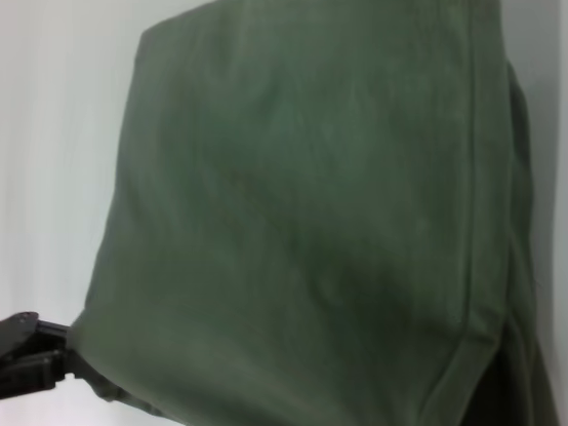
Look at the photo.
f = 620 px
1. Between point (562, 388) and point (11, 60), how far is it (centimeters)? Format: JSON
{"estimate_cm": 65.7}
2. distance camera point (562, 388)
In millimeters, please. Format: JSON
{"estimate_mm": 204}
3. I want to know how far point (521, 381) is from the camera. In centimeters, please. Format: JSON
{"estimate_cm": 20.9}
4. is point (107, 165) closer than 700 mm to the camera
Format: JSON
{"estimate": true}
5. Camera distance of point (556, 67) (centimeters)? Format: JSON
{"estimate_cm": 21.5}
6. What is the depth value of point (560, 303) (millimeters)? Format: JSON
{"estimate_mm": 207}
